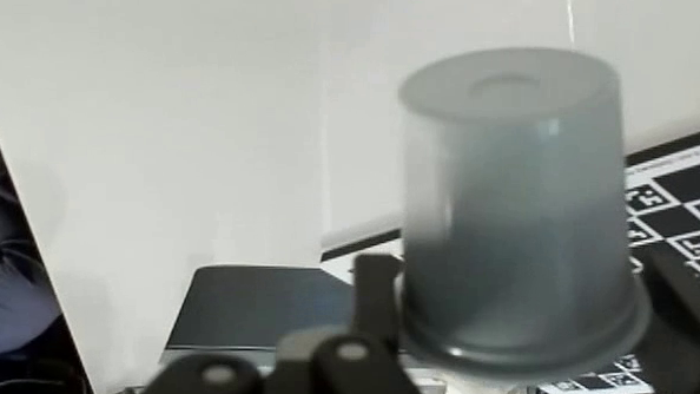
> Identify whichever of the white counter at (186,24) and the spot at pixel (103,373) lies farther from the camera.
spot at pixel (103,373)
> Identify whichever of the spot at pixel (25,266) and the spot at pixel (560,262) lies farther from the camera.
spot at pixel (25,266)
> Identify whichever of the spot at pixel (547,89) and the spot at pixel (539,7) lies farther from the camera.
spot at pixel (539,7)
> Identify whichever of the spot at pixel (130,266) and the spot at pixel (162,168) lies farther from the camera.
spot at pixel (130,266)
